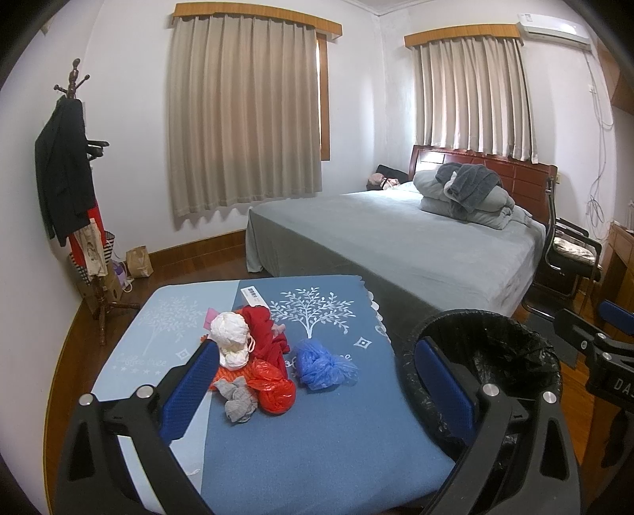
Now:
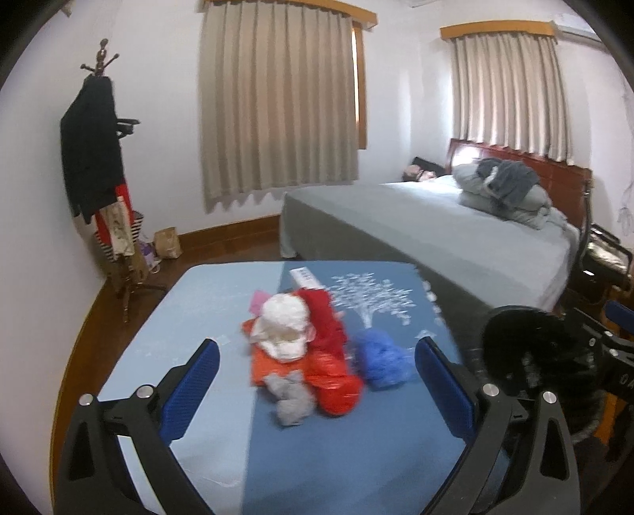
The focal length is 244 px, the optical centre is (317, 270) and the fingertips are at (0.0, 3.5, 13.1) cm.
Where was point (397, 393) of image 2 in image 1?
[330, 395]
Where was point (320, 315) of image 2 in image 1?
[258, 329]
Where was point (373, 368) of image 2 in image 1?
[306, 373]
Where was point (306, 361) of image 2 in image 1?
[248, 368]
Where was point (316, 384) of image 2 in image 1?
[255, 387]
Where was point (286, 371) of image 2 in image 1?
[233, 377]
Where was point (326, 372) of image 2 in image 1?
[263, 377]
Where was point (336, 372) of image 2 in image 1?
[271, 376]
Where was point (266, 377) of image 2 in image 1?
[216, 383]
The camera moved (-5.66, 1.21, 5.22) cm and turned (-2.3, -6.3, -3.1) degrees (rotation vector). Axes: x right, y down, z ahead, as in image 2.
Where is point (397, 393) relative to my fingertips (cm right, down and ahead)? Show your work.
In image 1: (330, 395)
Lens distortion: too large to triangulate
Estimated depth ≈ 27.4 cm
Right of the camera ≈ 10.4 cm
Down from the camera ≈ 15.9 cm
Offset = (right, down, depth) - fingertips = (10.4, 15.9, 27.4) - (0.0, 3.5, 13.1) = (10.4, 12.4, 14.3) cm
Between the fingers? no
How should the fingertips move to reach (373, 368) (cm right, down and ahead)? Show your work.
In image 1: (306, 373)
Lens distortion: too large to triangulate
Estimated depth ≈ 28.3 cm
Right of the camera ≈ 7.1 cm
Down from the camera ≈ 12.3 cm
Offset = (right, down, depth) - fingertips = (7.1, 12.3, 28.3) - (0.0, 3.5, 13.1) = (7.1, 8.8, 15.2) cm
Between the fingers? no
